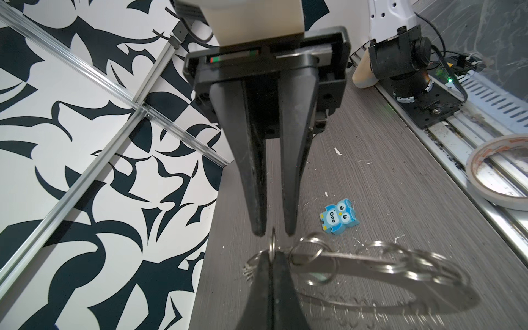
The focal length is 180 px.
If a divider were set up midway between the beige tape roll and the blue owl block seen at (338, 216), which compartment would the blue owl block seen at (338, 216) end up in, from the camera's view: left or right?
(a) right
(b) left
-> b
If I tell someone to run a cable straight from the camera to one object, which needs more cable, the beige tape roll or the blue owl block seen at (338, 216)?
(a) the blue owl block
(b) the beige tape roll
-> a
To narrow the gap between the blue owl block seen at (338, 216) and the beige tape roll by nudging only the beige tape roll, which side of the beige tape roll do you touch, left or right, in the camera's view?
(a) right
(b) left
-> a
Would it be a mistake to say the blue owl block seen at (338, 216) is farther from the camera than the beige tape roll?
(a) no
(b) yes
-> a
